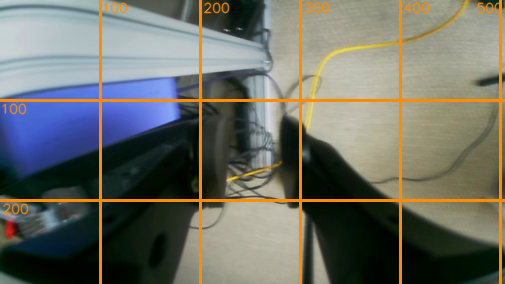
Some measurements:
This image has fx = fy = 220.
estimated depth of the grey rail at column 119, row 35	5.9 in
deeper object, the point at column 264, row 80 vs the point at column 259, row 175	The point at column 259, row 175
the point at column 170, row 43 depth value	7.8 in
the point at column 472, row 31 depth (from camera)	17.8 in
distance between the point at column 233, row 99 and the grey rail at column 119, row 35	19.0 in
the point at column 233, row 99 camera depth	24.8 in
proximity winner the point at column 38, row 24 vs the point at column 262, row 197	The point at column 38, row 24
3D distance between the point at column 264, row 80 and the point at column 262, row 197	14.7 in
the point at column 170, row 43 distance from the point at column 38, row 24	4.0 in
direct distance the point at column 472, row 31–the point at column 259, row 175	23.8 in
